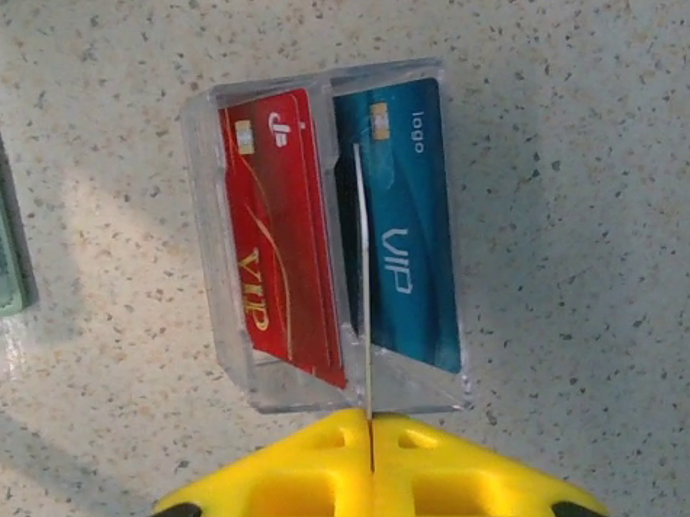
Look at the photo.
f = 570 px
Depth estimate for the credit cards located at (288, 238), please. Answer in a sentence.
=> The z-distance from the camera to the credit cards located at (288, 238) is 18.0 centimetres.
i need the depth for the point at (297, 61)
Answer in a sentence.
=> The point at (297, 61) sits 20.8 centimetres from the camera.
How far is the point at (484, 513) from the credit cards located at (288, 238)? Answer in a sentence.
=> The distance separating the point at (484, 513) and the credit cards located at (288, 238) is roughly 11.9 centimetres.
